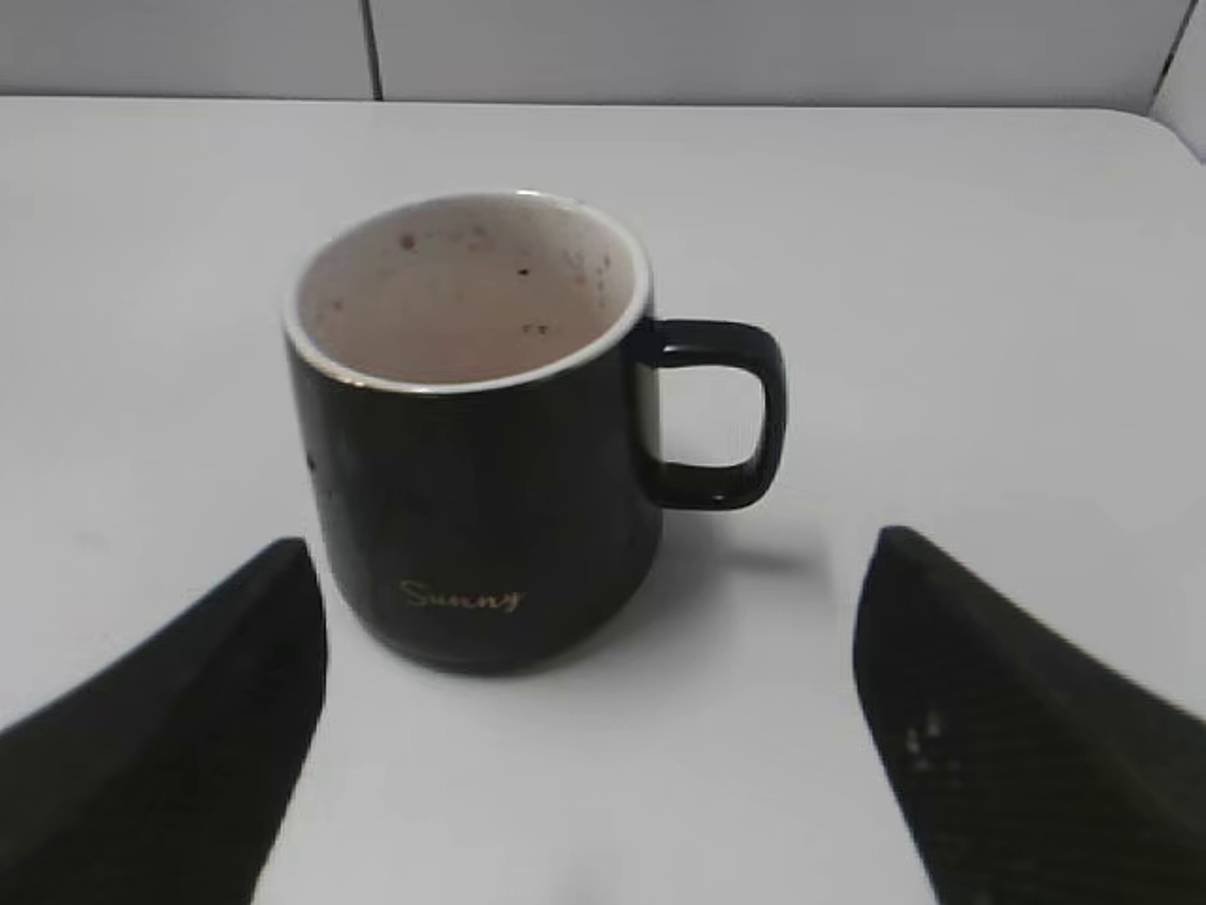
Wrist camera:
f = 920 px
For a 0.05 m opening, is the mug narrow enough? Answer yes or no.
no
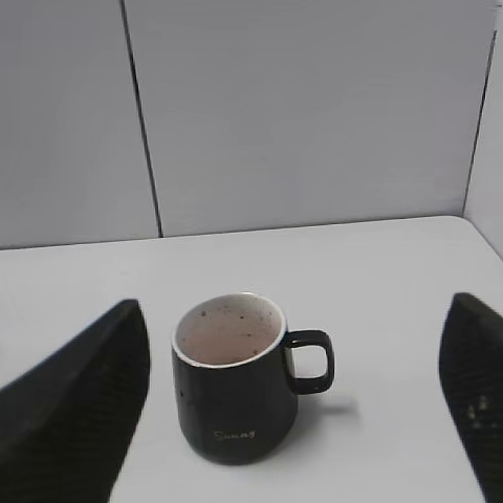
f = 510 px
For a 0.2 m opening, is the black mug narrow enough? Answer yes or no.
yes
